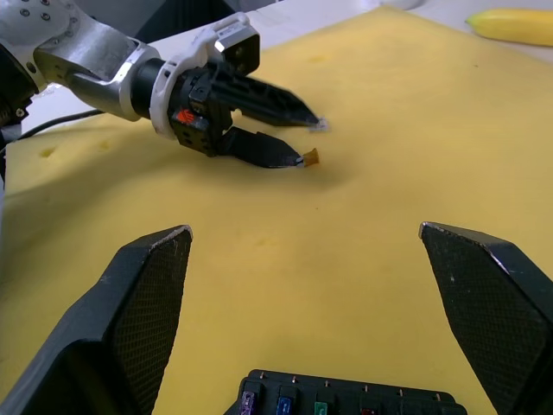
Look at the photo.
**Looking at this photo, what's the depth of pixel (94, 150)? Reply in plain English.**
12.7 inches, roughly.

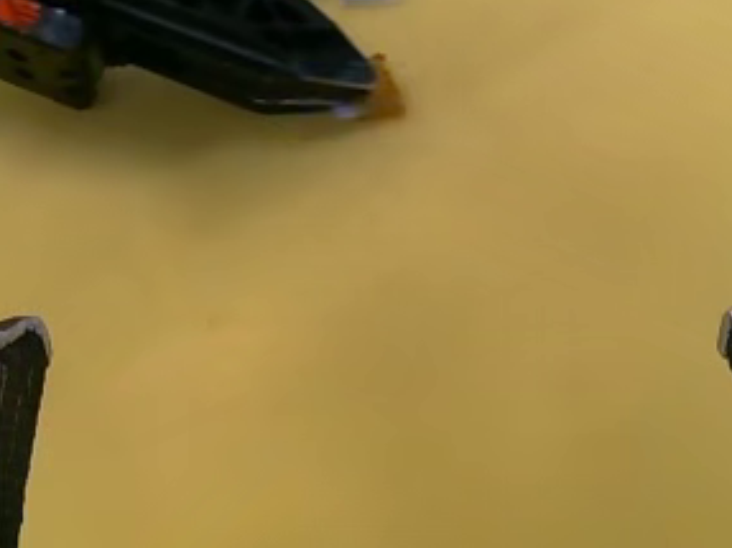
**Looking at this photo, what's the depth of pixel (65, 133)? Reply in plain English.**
11.0 inches, roughly.

